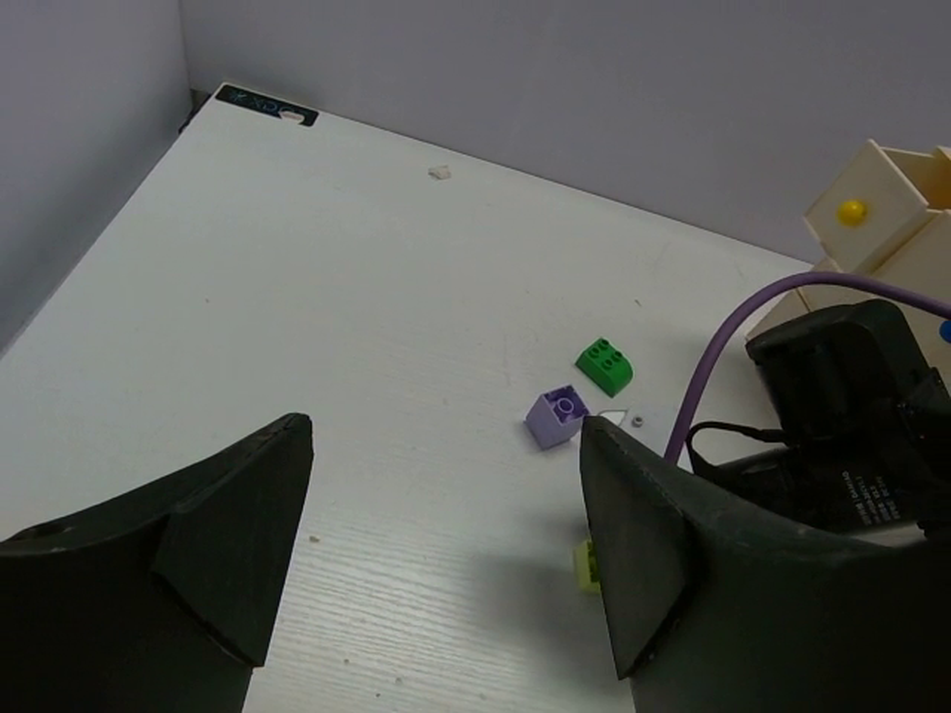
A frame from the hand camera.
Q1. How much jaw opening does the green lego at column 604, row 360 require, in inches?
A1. 2.1in

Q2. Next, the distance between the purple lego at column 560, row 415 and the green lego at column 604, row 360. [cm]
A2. 9.7cm

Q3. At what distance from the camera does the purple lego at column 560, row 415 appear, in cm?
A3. 46.0cm

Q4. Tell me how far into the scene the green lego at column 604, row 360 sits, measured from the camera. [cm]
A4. 53.1cm

